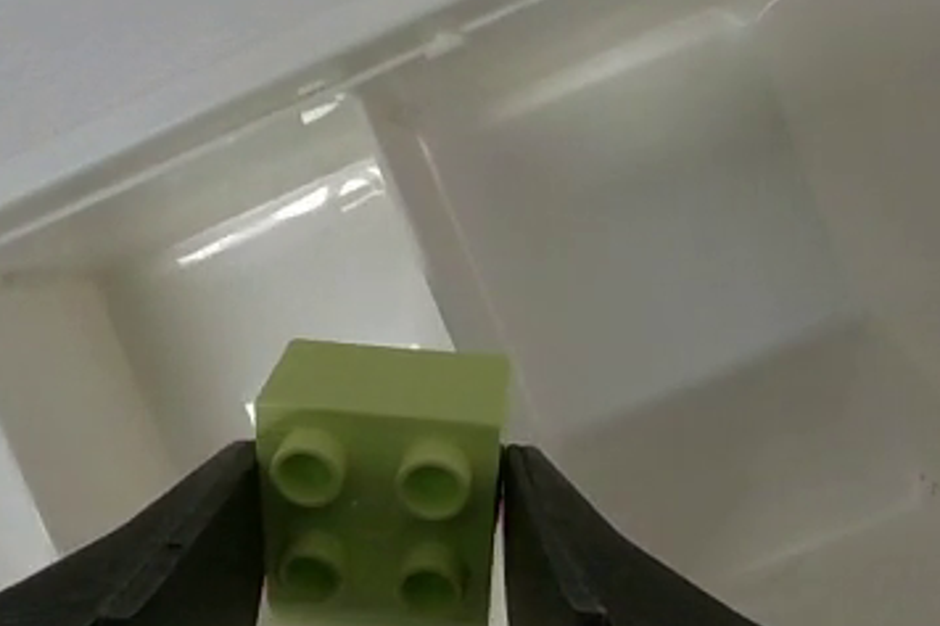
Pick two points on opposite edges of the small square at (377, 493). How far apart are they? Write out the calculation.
Physical size ≈ 2.9 cm
Edges: (266, 484), (495, 503)
Size in the image = sqrt((495 - 266)^2 + (503 - 484)^2) = 230 px
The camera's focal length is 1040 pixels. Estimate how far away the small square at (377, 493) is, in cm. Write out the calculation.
Distance = focal length * physical size / size in the image = 1040 * 2.9 / 230 = 13.1 cm
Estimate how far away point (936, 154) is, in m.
0.167
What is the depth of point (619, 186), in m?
0.230
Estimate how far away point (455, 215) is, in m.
0.234
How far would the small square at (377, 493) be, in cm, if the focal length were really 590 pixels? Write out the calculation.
Distance = focal length * physical size / size in the image = 590 * 2.9 / 230 = 7.4 cm
